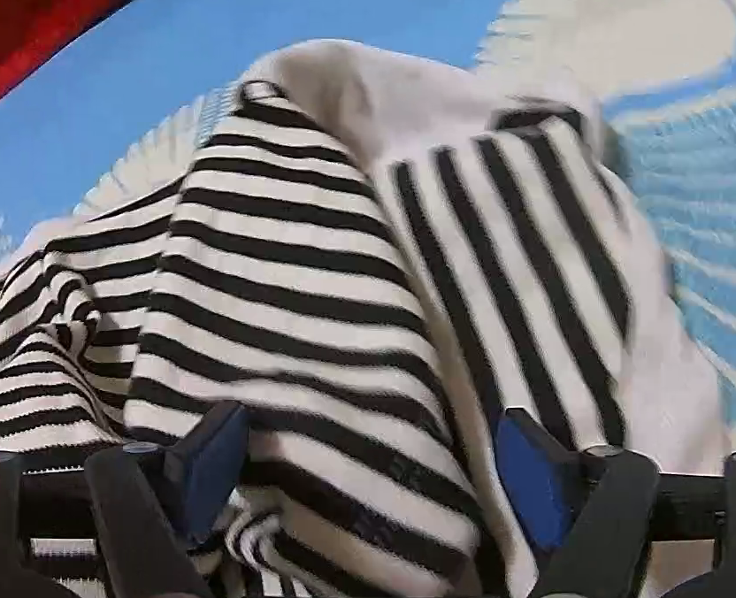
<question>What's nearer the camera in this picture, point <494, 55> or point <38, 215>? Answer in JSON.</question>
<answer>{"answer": "point <494, 55>"}</answer>
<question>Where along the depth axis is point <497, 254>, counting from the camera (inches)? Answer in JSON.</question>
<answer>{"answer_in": 7.4}</answer>
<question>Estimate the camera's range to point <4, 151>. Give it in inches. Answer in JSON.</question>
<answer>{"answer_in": 23.2}</answer>
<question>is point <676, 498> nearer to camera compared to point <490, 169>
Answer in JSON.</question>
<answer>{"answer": true}</answer>
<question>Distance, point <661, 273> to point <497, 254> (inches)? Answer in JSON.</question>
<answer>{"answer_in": 1.9}</answer>
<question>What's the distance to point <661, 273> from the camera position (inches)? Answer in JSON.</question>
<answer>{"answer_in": 7.1}</answer>
